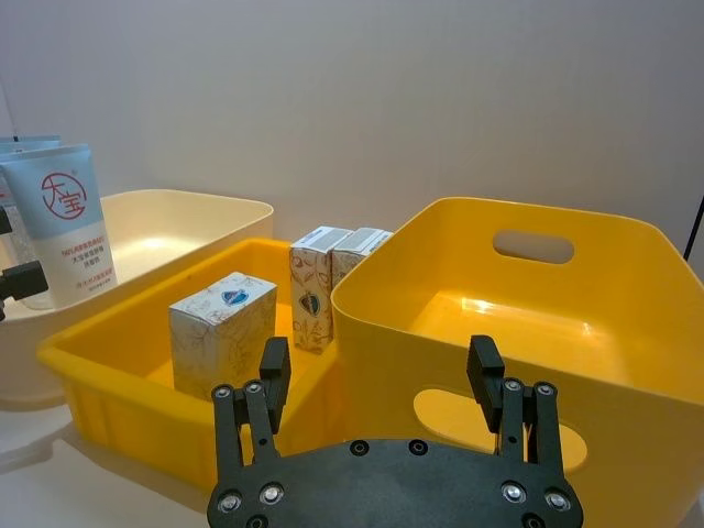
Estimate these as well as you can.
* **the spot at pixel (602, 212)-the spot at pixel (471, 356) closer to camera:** spot at pixel (471, 356)
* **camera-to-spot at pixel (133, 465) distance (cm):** 27.3
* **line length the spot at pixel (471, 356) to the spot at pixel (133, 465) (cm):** 23.3
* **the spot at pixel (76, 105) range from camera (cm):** 66.7
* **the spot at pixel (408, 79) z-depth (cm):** 46.0
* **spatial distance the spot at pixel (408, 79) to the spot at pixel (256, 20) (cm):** 19.9
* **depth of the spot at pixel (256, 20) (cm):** 50.3
